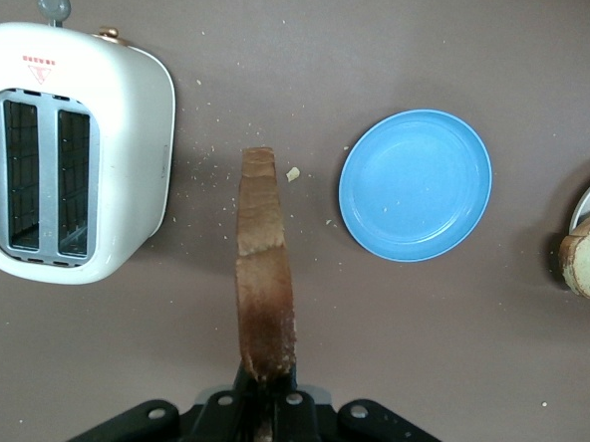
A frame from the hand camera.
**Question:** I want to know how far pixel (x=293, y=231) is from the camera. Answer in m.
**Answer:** 0.52

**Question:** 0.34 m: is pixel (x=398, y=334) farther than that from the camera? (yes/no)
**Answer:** yes

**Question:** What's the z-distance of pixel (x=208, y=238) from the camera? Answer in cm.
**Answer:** 52

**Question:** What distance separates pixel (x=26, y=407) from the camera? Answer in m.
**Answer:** 0.58

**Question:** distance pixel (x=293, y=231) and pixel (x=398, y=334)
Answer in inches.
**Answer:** 9

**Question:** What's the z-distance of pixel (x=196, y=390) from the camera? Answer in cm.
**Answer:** 59

